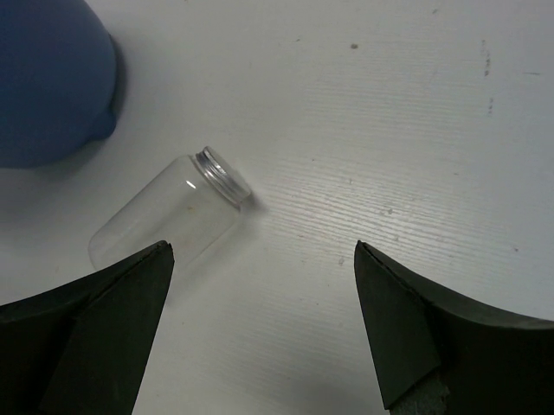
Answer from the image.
Figure out whether the spot at (383, 311) or the spot at (133, 105) is nearer the camera.
A. the spot at (383, 311)
B. the spot at (133, 105)
Answer: A.
Figure out whether the spot at (93, 310) or the spot at (531, 285) is nearer the camera.
A. the spot at (93, 310)
B. the spot at (531, 285)
Answer: A.
The spot at (458, 133): less than 8.1in from camera?
A. No
B. Yes
Answer: A.
Find the real distance, not the image one, between the spot at (458, 133) and the spot at (93, 310).
A. 31.2in
B. 6.5in
C. 18.5in
D. 11.0in
Answer: D.
